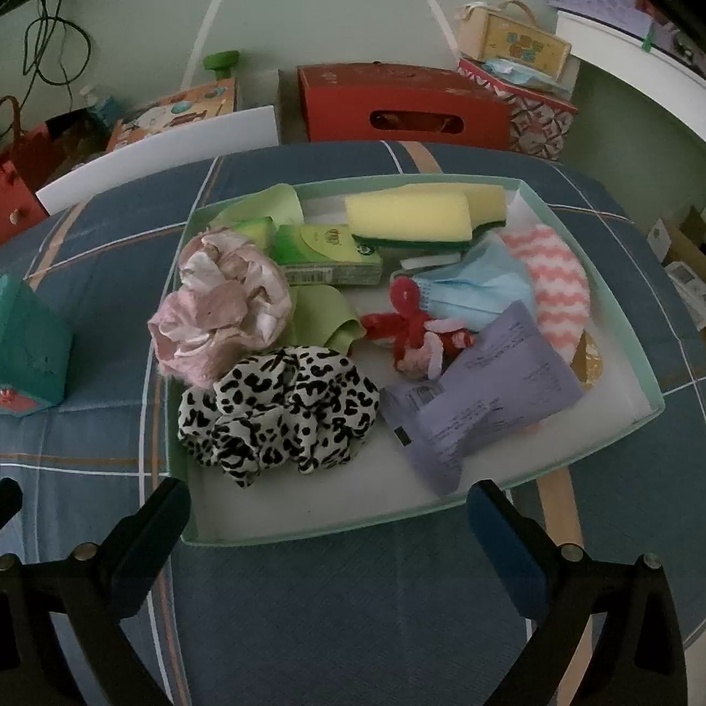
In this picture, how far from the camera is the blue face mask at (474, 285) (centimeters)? 17.0 cm
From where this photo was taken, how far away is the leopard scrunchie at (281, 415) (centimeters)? 14.1 cm
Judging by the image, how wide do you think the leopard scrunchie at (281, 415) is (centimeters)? 5.1 cm
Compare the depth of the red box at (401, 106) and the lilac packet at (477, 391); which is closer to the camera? the lilac packet
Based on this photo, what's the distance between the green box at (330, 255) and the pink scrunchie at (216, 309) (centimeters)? 8.0 cm
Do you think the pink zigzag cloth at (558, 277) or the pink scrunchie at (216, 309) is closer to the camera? the pink scrunchie
